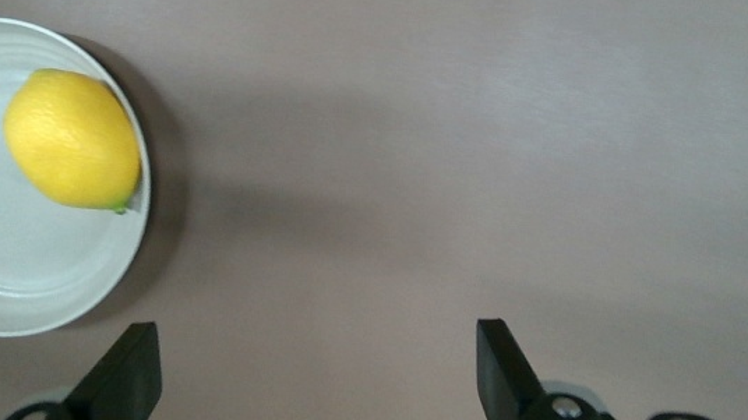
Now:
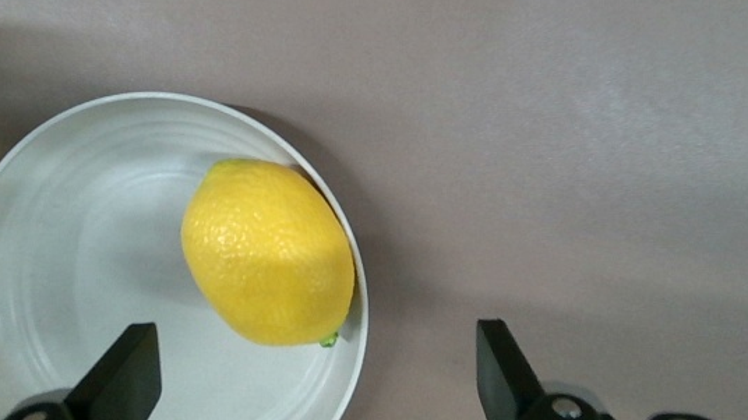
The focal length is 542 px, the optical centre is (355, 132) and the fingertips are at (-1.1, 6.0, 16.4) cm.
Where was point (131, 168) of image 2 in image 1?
out of view
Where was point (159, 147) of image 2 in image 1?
[13, 63]
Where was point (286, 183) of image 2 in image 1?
[79, 86]
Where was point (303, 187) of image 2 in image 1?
[95, 91]
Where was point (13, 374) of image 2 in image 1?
out of view
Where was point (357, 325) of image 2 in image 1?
[142, 200]
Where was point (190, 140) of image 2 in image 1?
[36, 59]
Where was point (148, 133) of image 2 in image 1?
[4, 52]
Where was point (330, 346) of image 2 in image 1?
[121, 214]
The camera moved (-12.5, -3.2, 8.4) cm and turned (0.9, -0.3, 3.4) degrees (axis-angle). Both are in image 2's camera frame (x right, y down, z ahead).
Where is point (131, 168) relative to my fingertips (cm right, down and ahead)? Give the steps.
In image 1: out of view, so can't triangulate
Depth ≈ 26.8 cm
Right of the camera = (x - centre x) × depth / focal length = (131 - 355) × 26.8 / 542 = -11.1 cm
Down from the camera = (y - centre y) × depth / focal length = (168 - 132) × 26.8 / 542 = 1.8 cm
Offset = (right, down, depth) - fingertips = (-11.1, 1.8, 26.8) - (-1.1, 6.0, 16.4) = (-10.0, -4.2, 10.4) cm
If I closed now, would that point be between the fingertips? no
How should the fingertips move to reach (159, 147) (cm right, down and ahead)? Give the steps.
In image 1: (13, 63)
Lens distortion: small
Without the rotation = (13, 63) rotated by (-0.9, 0.3, -3.4) degrees = (14, 92)
Parallax in x = 14 - 159 = -145 px
Pixels from centre = 14 - 355 = -341 px
Depth = (focal length × move right - pixels from centre × move ahead) / parallax = (542 × (-12.5) - (-341) × 8.4) / (-145) = (-6775 - (-2864.4)) / (-145) = -3910.6 / (-145) = 27.0 cm
Right of the camera = (x - centre x) × depth / focal length = (159 - 355) × 27.0 / 542 = -9.8 cm
Down from the camera = (y - centre y) × depth / focal length = (147 - 132) × 27.0 / 542 = 0.7 cm
Offset = (right, down, depth) - fingertips = (-9.8, 0.7, 27.0) - (-1.1, 6.0, 16.4) = (-8.7, -5.3, 10.6) cm
If I closed now, would that point be between the fingertips? no
